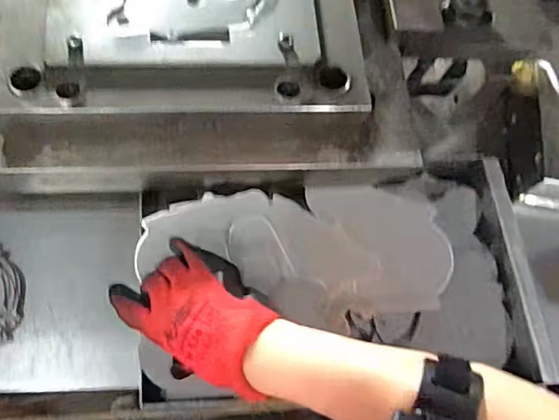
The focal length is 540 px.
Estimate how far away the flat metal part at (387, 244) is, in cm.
52.5
